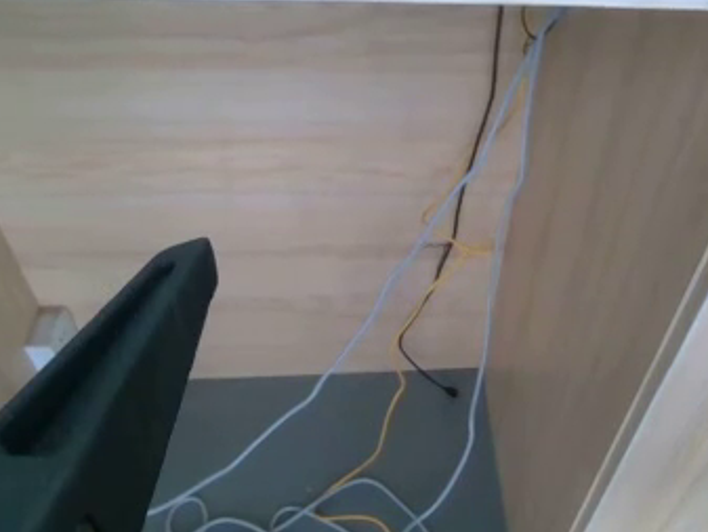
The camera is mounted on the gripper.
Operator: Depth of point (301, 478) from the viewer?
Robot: 1.178 m
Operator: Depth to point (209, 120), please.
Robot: 0.942 m
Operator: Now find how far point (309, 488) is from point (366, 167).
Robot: 0.541 m
